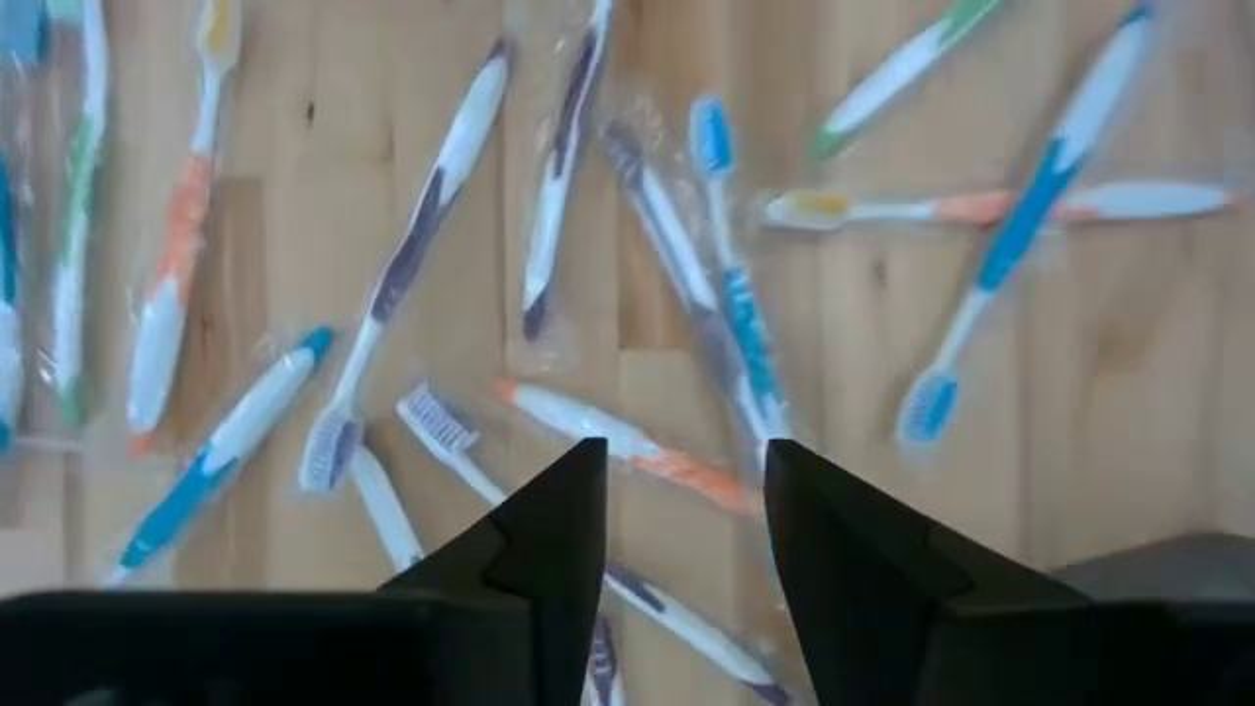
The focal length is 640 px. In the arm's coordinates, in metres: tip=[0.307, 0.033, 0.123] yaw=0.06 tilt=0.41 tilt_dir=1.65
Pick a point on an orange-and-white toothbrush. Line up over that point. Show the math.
Orange-and-white toothbrush: pixel (632, 455)
Spot straight below the gripper: (657, 421)
Gap right in the image: about -0.010 m
Gap up in the image: about -0.013 m
Image right, in the arm's axes = (cos(yaw), sin(yaw)) = (cos(0.06), sin(0.06)) = (0.998, 0.060)
Image up, in the arm's axes = (-sin(yaw), cos(yaw)) = (-0.060, 0.998)
Move = gap right * image right + gap up * image up = -0.010 * (0.998, 0.060) + (-0.013) * (-0.060, 0.998) = (-0.009, -0.014) m
Target = tip + move = (0.307, 0.033) + (-0.009, -0.014) = (0.298, 0.019) m
Length of the move = sqrt((-0.009)^2 + (-0.014)^2) = 0.017 m
Lined up before moving (within 0.02 m)? 0.017 < 0.02, so yes
